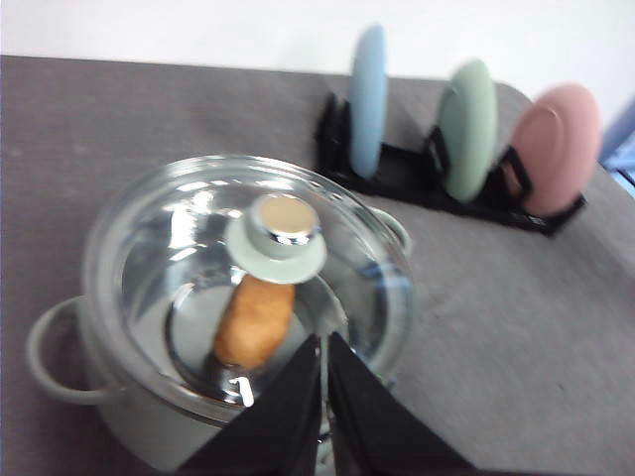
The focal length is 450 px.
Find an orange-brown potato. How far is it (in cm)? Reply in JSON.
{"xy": [256, 317], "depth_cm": 34.8}
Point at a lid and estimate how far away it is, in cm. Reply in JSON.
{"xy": [205, 222], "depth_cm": 41.2}
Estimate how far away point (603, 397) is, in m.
0.549
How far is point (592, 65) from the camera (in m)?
1.177
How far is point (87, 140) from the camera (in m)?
0.569
